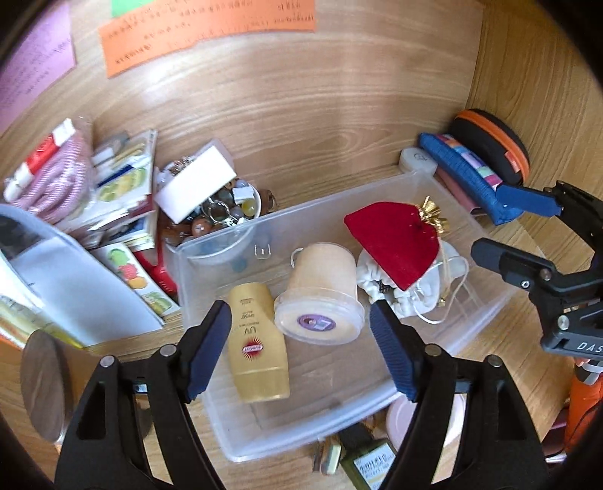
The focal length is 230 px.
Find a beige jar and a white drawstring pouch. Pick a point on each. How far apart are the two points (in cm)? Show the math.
Beige jar: pixel (322, 290), depth ≈ 15.0 cm
White drawstring pouch: pixel (415, 294), depth ≈ 18.4 cm
Offset in the image plane ≈ 8.8 cm
Depth offset = 18.4 − 15.0 = 3.4 cm
Distance = √(offset in the image plane² + depth offset²) = √(8.8² + 3.4²) = 9.4 cm
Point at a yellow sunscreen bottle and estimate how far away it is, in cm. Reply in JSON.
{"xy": [256, 339], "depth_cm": 16.9}
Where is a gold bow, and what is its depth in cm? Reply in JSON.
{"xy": [432, 215], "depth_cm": 18.3}
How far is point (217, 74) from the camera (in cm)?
16.8
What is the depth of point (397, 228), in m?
0.184
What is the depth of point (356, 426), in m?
0.133
